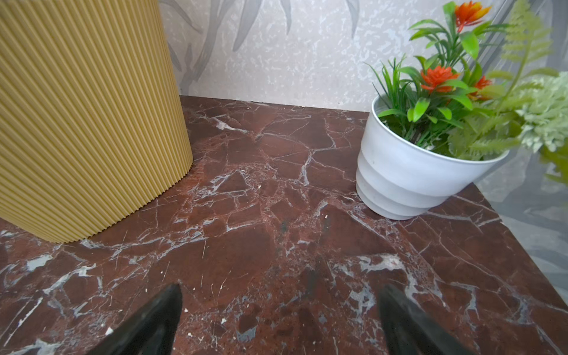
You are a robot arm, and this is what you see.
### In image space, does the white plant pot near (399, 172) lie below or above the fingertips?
Above

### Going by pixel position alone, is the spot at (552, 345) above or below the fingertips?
Below

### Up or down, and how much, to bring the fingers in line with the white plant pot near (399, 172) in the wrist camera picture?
0.2 cm up

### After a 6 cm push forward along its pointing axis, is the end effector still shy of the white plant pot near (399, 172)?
Yes

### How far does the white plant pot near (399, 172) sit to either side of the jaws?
12.8 cm right

